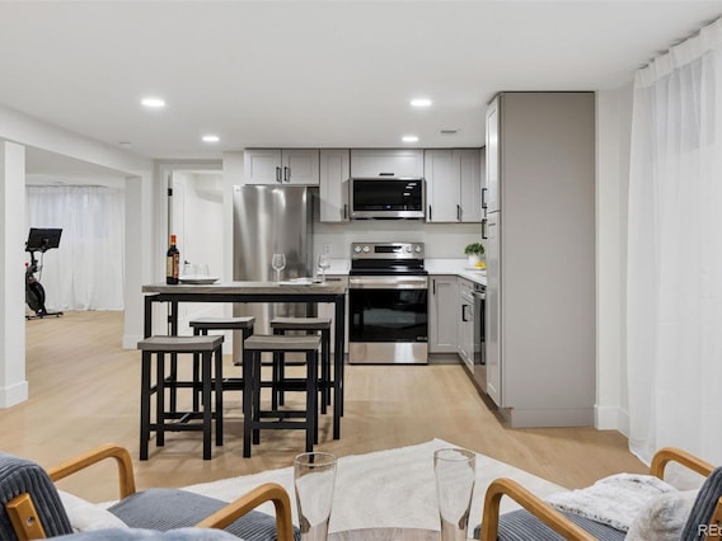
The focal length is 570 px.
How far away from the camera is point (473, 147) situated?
20.2 ft

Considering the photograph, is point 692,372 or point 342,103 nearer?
point 692,372

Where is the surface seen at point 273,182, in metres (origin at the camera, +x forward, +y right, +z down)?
(6.16, -0.93, -0.95)

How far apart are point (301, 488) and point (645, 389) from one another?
2.93 m

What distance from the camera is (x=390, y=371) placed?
5717 mm

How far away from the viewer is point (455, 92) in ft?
12.8

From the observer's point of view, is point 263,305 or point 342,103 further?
point 263,305

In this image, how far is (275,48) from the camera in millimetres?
3089

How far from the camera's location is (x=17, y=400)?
15.1 feet

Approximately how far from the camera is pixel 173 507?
175 cm

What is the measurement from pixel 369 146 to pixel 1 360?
3.84 meters

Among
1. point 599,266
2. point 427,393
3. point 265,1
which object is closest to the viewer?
point 265,1

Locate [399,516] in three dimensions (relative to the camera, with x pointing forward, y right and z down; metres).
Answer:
(2.62, 0.18, 1.13)

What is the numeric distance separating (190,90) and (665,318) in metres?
3.29

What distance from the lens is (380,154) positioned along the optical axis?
20.3 ft

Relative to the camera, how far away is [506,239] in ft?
12.8

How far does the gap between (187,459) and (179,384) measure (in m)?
0.68

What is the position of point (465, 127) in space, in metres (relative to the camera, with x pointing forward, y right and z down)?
(5.09, 0.94, -1.28)

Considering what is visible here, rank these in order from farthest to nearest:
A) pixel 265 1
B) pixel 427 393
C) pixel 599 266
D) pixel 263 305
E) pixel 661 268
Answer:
pixel 263 305
pixel 427 393
pixel 599 266
pixel 661 268
pixel 265 1

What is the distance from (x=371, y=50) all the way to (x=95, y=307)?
9.66m

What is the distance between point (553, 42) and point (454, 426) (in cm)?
250

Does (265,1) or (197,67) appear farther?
(197,67)

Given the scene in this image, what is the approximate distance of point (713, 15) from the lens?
263 centimetres
